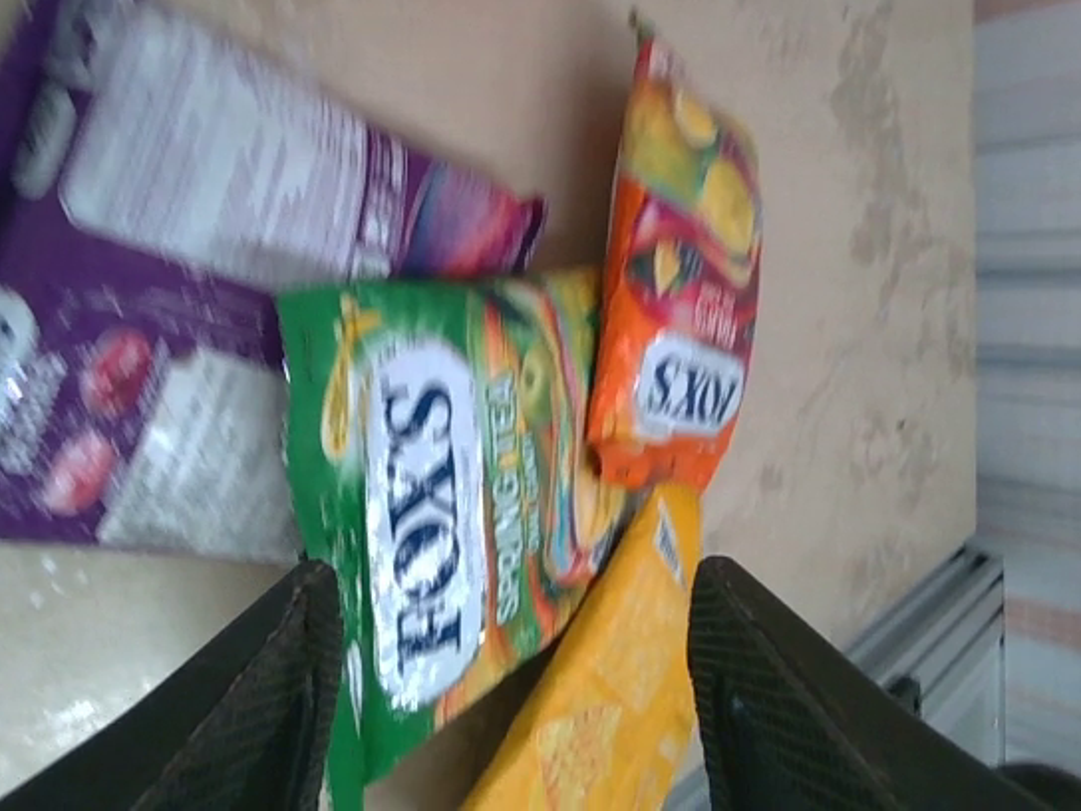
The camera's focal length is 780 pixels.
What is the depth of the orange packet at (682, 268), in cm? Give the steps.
Actual span ≈ 13.7 cm
Endpoints: (659, 479), (701, 103)
Span in the image = √((701 - 659)² + (479 - 103)²) = 378 px
Distance = focal length · actual span / span in the image = 780 · 13.7 / 378 = 28.3 cm
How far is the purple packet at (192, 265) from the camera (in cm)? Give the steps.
Actual span ≈ 12.0 cm
Endpoints: (24, 538), (303, 86)
Span in the image = √((303 - 24)² + (538 - 86)²) = 531 px
Distance = focal length · actual span / span in the image = 780 · 12.0 / 531 = 17.6 cm
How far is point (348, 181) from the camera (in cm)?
19.3
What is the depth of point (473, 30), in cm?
26.0
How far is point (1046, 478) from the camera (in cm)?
64.2
